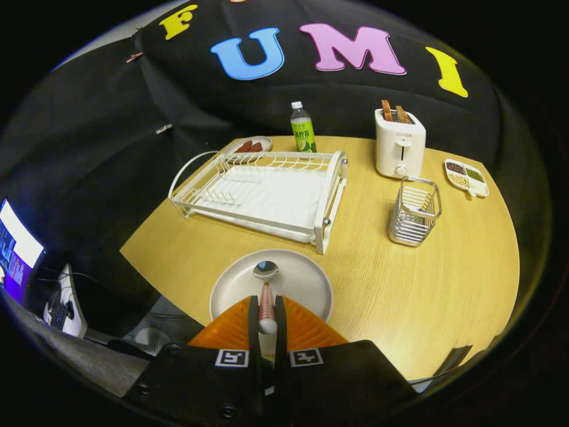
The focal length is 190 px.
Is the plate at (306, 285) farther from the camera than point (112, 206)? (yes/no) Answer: no
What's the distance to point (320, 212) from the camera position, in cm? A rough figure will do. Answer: Somewhere near 29 cm.
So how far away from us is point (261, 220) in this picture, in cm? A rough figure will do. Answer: 35 cm or so.
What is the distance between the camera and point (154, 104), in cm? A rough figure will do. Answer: Roughly 73 cm.
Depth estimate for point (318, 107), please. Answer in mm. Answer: Depth: 677 mm.
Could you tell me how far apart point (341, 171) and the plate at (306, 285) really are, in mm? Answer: Somewhere around 312 mm.
